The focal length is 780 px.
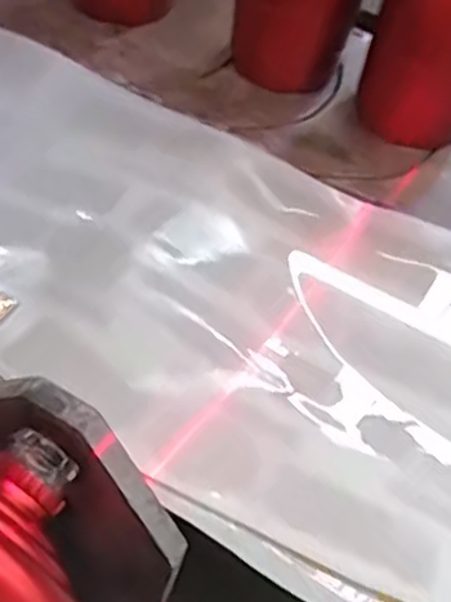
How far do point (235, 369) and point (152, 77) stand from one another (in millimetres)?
270

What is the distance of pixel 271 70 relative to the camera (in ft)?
1.719

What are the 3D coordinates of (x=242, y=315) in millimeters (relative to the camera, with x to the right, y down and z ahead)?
(7, 6, 361)

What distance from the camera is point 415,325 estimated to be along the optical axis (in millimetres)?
376

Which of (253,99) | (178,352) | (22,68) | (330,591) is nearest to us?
(330,591)

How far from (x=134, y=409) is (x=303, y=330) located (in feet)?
0.315

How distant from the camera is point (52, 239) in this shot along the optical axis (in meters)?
0.361

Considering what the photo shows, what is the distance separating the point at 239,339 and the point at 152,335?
4.0cm

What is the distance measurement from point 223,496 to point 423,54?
12.12 inches

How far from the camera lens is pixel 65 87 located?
0.448m

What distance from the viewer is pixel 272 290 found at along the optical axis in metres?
0.373

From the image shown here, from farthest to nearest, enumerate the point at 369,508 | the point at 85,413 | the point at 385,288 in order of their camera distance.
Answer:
the point at 385,288 → the point at 369,508 → the point at 85,413

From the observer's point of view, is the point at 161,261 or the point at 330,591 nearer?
the point at 330,591

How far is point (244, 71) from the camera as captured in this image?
0.531 metres

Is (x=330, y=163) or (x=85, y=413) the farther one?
(x=330, y=163)

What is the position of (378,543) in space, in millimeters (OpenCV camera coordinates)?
(54, 88, 294)

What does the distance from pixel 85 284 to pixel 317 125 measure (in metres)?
0.234

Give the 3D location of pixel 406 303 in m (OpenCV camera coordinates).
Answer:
(0.085, 0.001, 0.384)

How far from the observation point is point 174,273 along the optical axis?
0.367 m

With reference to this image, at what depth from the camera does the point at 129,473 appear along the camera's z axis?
234 millimetres

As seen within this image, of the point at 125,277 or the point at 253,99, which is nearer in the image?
the point at 125,277

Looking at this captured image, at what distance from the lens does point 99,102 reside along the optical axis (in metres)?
0.443

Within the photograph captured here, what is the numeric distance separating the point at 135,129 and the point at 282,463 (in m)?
0.211
